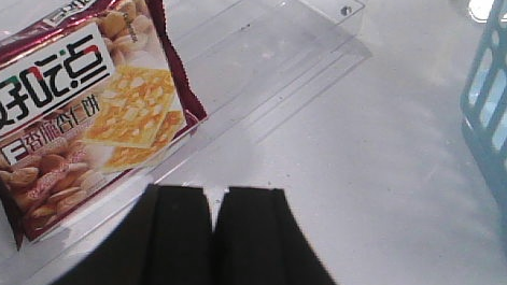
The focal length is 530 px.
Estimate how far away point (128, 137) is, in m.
0.341
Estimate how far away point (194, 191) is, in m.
0.113
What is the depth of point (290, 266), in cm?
8.8
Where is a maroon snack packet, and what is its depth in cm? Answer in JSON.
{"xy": [80, 99], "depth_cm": 30.6}
